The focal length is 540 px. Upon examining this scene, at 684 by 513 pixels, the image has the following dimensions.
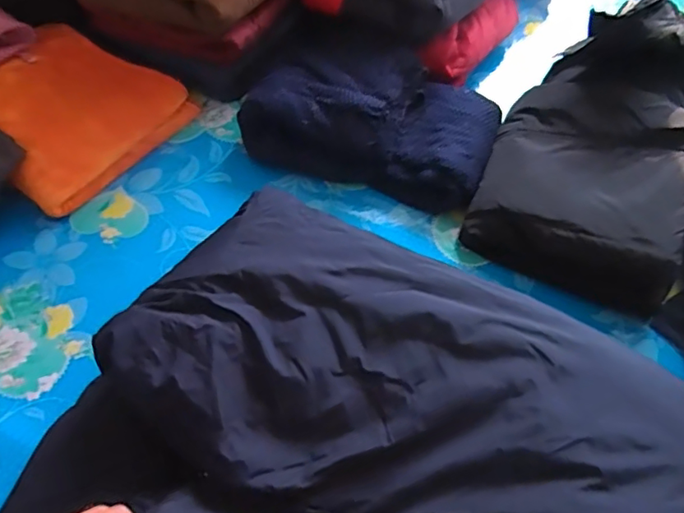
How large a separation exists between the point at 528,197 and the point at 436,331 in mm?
282

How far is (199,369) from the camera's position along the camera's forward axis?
53.3 cm

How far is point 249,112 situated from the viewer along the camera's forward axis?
846 millimetres

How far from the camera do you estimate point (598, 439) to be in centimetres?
51.8

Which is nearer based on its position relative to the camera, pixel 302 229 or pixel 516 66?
pixel 302 229

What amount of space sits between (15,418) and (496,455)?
55.3 cm

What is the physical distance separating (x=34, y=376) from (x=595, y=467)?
25.58 inches

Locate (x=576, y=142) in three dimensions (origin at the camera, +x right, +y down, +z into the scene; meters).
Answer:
(0.339, -0.164, 0.782)

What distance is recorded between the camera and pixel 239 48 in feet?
2.821

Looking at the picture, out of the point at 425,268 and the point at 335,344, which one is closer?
the point at 335,344

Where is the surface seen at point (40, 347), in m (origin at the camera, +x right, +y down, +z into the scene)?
(-0.390, 0.118, 0.702)

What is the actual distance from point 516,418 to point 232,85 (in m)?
0.690

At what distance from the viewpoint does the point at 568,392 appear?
545 millimetres

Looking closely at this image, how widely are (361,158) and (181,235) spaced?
291mm

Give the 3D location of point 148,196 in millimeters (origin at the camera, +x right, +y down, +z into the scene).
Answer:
(-299, -92, 837)

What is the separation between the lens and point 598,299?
2.479 feet

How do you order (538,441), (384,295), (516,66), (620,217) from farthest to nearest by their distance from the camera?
(516,66) → (620,217) → (384,295) → (538,441)

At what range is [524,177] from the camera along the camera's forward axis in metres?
0.763

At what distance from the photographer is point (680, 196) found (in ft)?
2.317

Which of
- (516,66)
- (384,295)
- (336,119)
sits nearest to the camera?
(384,295)

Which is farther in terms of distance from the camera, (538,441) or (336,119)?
(336,119)

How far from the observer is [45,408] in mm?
659

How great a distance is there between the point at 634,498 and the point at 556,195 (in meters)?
0.387
